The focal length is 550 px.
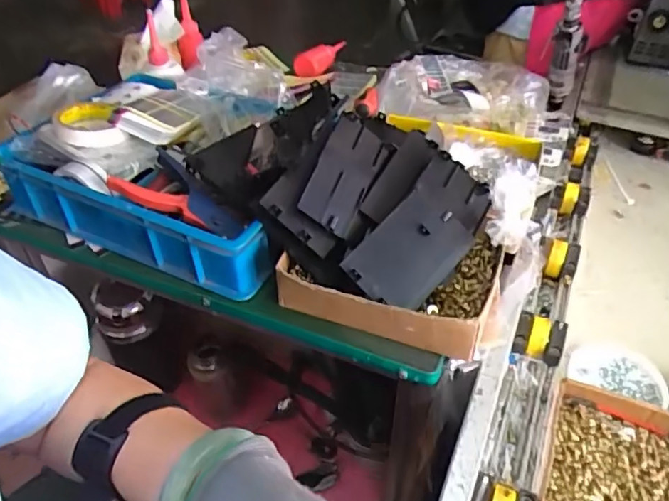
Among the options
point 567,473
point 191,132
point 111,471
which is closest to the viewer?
point 111,471

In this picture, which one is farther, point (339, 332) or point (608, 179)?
point (608, 179)

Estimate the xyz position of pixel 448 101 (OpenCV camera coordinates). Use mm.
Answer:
(178, -232, 857)

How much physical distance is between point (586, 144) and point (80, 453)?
84.8cm

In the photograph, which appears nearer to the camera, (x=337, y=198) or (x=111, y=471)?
(x=111, y=471)

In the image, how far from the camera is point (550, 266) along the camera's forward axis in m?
0.698

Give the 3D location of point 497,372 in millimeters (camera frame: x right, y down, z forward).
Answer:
(158, 118, 535)

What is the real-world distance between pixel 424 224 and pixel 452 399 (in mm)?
178

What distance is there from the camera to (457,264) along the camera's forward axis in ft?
1.885

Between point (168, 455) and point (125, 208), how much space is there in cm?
32.3

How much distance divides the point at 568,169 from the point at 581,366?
388mm

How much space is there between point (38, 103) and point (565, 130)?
2.636 ft

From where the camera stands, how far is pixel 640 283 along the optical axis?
751mm

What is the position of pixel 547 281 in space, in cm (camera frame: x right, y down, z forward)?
(27.3, 4.0, 70.4)

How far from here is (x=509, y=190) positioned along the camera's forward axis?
1.958 feet

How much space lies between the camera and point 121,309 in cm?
79.7

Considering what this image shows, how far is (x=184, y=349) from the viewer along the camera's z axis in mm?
838

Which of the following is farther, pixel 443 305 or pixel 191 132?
pixel 191 132

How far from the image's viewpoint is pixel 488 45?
1.198 metres

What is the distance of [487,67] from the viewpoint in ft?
3.261

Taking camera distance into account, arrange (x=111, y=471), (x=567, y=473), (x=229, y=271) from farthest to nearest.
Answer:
1. (x=229, y=271)
2. (x=567, y=473)
3. (x=111, y=471)

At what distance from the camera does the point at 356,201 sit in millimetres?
572

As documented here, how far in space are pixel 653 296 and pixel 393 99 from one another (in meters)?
0.492
